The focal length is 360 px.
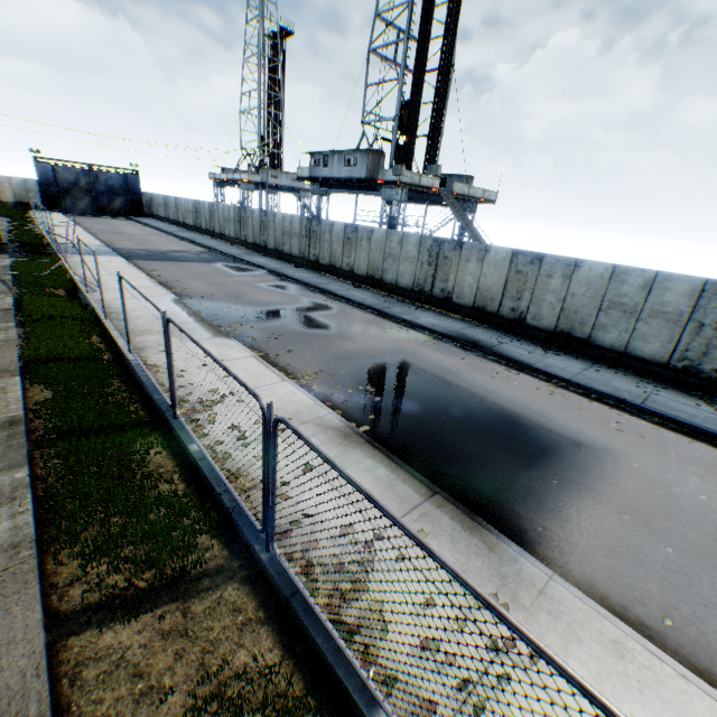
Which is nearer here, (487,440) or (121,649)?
(121,649)

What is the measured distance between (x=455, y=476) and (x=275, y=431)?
4220 mm

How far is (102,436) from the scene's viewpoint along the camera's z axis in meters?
6.53

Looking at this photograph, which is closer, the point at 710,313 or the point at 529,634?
the point at 529,634

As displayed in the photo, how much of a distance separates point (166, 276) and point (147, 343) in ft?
35.8

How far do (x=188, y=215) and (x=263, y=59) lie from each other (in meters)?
28.5

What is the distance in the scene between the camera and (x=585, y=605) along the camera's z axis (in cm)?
445

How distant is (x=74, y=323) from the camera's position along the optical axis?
1130cm

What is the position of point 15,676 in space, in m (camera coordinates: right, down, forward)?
(-3.12, 2.89, 3.26)

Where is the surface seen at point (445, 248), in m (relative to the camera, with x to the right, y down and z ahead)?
(4.17, -5.30, 17.20)

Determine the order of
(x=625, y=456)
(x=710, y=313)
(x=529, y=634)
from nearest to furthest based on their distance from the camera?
(x=529, y=634) < (x=625, y=456) < (x=710, y=313)

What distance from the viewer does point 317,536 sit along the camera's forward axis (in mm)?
4977

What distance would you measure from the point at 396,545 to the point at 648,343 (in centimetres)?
1206

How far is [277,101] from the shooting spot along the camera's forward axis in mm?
50969

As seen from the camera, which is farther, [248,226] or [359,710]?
[248,226]

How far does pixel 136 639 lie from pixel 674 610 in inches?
260

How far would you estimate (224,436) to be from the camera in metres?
6.81

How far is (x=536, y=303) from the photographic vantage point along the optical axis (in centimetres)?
1455

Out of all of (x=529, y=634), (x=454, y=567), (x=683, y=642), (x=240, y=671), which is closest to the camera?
(x=529, y=634)

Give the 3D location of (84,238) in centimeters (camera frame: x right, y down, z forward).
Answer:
(-2126, -935, 2783)

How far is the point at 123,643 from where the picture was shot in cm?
373

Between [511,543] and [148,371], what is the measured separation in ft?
27.2

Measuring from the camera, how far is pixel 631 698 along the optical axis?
360 centimetres
